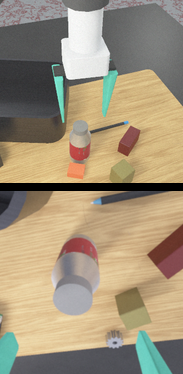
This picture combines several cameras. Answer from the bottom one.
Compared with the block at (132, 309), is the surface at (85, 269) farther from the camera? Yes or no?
No.

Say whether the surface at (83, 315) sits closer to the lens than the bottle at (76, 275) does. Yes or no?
No.

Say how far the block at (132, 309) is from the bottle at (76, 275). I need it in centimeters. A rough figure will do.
Straight line: 11 cm.

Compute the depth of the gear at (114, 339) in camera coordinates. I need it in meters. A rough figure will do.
I'd estimate 0.27 m.

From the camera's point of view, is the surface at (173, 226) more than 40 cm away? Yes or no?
No.

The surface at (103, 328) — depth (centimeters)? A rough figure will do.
Looks like 28 cm.

